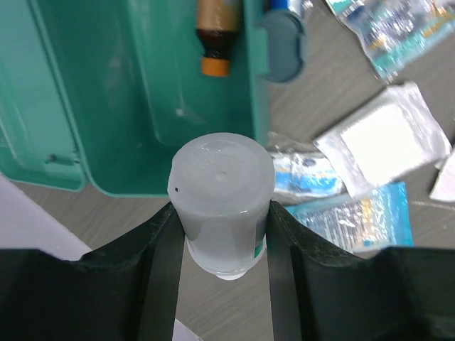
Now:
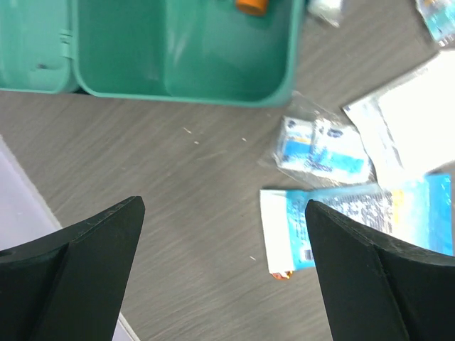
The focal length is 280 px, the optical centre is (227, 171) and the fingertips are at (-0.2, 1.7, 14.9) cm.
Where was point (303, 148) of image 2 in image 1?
[285, 175]
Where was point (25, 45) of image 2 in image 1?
[33, 141]
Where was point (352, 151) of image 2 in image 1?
[324, 174]
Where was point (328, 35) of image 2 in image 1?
[291, 80]
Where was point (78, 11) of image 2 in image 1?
[79, 135]
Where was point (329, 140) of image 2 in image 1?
[305, 168]
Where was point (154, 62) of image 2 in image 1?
[141, 132]
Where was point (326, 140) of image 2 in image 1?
[302, 168]
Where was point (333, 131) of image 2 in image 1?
[307, 161]
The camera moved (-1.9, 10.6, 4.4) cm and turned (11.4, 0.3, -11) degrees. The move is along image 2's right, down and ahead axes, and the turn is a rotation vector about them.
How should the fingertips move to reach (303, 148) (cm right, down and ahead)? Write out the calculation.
Match in image 1: (285, 175)
Lens distortion: small
Without the rotation = (285, 175) rotated by (-11.4, -0.3, 11) degrees = (278, 243)
Disparity in y = 243 - 148 = 95 px
Pixels from centre = 243 - 171 = 72 px
Depth = (focal length · move down - pixels from centre · move ahead) / disparity = (280 · 10.6 - 72 · 4.4) / 95 = (2968 - 316.8) / 95 = 2651.2 / 95 = 27.9 cm
Right of the camera = (x - centre x) · depth / focal length = (303 - 227) · 27.9 / 280 = 7.6 cm
Down from the camera = (y - centre y) · depth / focal length = (148 - 171) · 27.9 / 280 = -2.3 cm
Offset = (right, down, depth) - fingertips = (7.6, -2.3, 27.9) - (-0.2, 1.7, 14.9) = (7.8, -4.0, 13.0) cm
If I closed now, would that point be between the fingertips? no
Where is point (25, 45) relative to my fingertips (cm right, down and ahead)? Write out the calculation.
Match in image 1: (33, 141)
Lens distortion: small
Without the rotation = (33, 141) rotated by (-11.4, -0.3, 11) degrees = (38, 160)
Disparity in y = 160 - 45 = 115 px
Pixels from centre = 160 - 171 = -11 px
Depth = (focal length · move down - pixels from centre · move ahead) / disparity = (280 · 10.6 - (-11) · 4.4) / 115 = (2968 - (-48.4)) / 115 = 3016.4 / 115 = 26.2 cm
Right of the camera ≈ -19.2 cm
Down from the camera ≈ -12.1 cm
Offset = (right, down, depth) - fingertips = (-19.2, -12.1, 26.2) - (-0.2, 1.7, 14.9) = (-19.0, -13.8, 11.3) cm
If I closed now, would that point be between the fingertips? no
